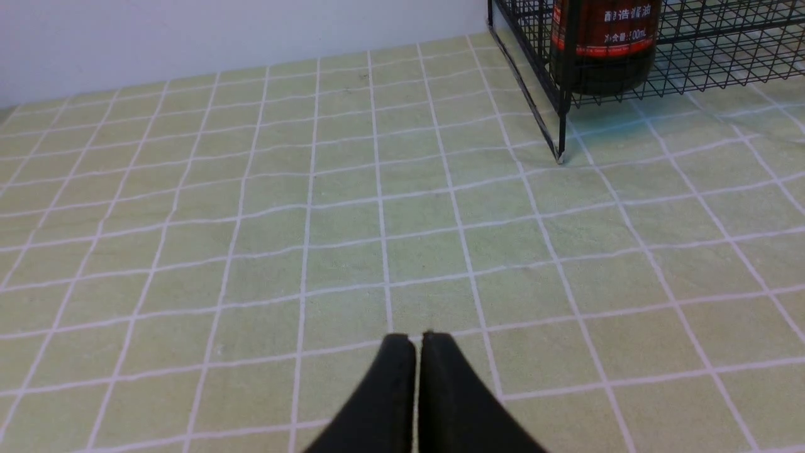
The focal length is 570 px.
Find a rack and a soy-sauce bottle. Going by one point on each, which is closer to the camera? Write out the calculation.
Rack: pixel (731, 41), depth ≈ 49.2 cm
Soy-sauce bottle: pixel (619, 24), depth ≈ 32.6 cm
Comparison: 32.6 < 49.2
Closer: soy-sauce bottle
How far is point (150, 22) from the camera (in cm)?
52.3
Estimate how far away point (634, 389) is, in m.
0.26
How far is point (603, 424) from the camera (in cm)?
24.9
